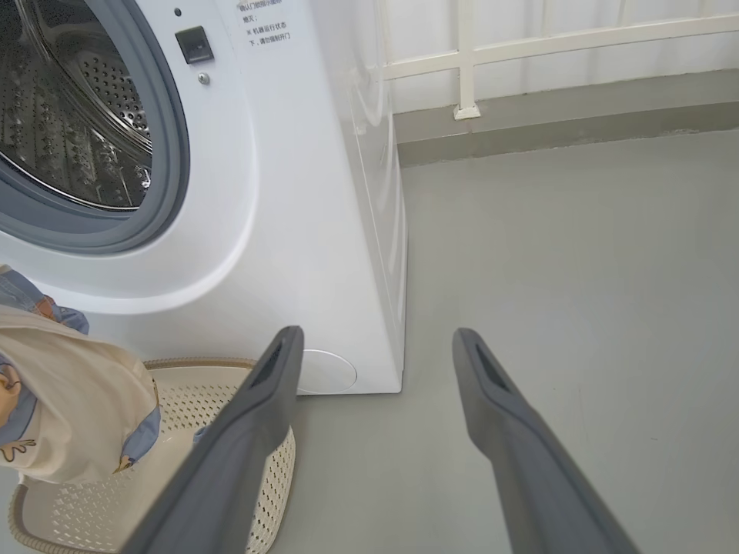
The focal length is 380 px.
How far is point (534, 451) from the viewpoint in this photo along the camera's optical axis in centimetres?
6.6

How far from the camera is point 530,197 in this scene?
82.5cm

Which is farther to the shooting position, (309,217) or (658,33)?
(658,33)

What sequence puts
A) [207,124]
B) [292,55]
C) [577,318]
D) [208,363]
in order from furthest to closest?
[577,318] → [208,363] → [207,124] → [292,55]

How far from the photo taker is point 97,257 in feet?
1.36

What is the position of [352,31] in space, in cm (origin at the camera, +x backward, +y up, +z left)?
(-34.0, 22.2, 1.5)

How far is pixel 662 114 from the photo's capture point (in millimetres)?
887

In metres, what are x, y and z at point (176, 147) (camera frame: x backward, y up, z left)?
(-0.315, 0.108, 0.161)

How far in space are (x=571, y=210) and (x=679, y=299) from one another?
0.27 metres

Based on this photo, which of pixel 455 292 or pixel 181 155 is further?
pixel 455 292

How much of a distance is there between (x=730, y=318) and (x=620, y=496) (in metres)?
0.32

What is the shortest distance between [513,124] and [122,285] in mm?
931

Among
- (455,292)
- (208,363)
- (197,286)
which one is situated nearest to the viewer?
(197,286)

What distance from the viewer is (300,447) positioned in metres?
0.50

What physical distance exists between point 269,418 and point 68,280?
19.29 inches

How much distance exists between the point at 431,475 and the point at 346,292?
0.790 feet

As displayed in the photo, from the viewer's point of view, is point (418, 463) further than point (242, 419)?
Yes

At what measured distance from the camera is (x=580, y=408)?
18.26 inches

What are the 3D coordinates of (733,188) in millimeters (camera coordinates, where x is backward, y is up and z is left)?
(-715, 172, -704)

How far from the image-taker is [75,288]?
0.44 metres

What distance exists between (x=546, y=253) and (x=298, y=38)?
0.58 m

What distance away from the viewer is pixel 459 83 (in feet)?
3.35

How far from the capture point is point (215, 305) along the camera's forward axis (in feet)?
1.38
